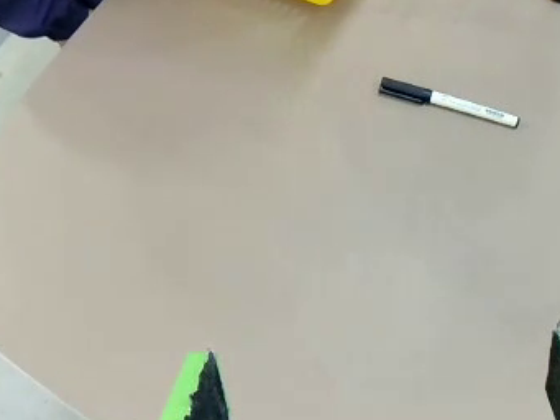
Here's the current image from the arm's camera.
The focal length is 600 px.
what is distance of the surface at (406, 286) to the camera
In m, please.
It's 0.480 m away.
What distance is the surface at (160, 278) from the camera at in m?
Roughly 0.503 m from the viewpoint.
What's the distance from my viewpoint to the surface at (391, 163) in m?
Approximately 0.525 m.
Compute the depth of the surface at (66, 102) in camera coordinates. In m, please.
Maybe 0.582 m.
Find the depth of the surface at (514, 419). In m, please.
I'd say 0.428 m.
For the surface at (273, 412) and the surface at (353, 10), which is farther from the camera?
My answer is the surface at (353, 10).
